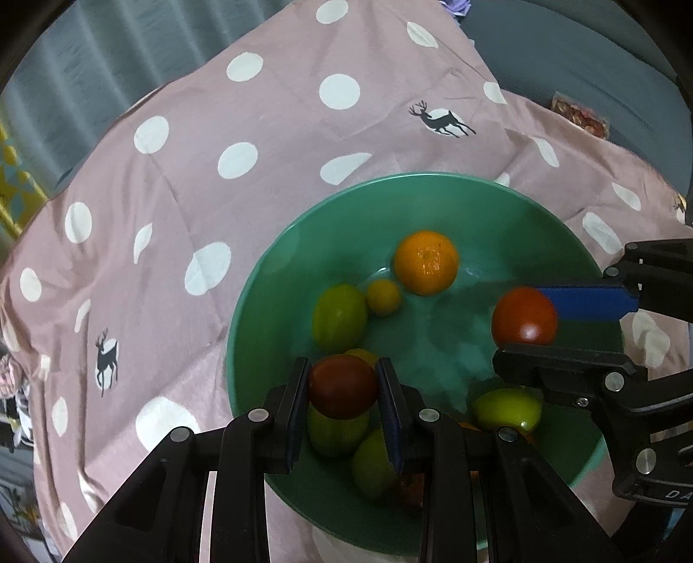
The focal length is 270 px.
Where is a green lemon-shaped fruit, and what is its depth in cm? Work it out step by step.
Pixel: (340, 315)
Opposite edges: (312, 318), (367, 318)
Apparent size = 367 - 312 = 55 px
True size: about 3.6 cm
Depth = focal length * true size / apparent size = 270 * 3.6 / 55 = 17.7 cm
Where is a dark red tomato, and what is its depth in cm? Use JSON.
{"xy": [525, 317], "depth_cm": 8.3}
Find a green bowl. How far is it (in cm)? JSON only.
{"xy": [438, 344], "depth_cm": 17.7}
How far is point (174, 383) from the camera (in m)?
0.172
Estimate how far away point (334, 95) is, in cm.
34.4
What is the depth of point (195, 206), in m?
0.326
